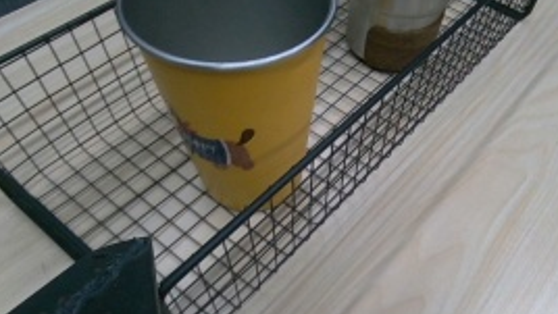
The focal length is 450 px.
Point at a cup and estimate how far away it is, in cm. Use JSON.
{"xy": [398, 1], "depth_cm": 27.6}
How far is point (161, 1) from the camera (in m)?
0.199
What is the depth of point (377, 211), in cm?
26.7
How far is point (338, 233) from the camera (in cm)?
25.7
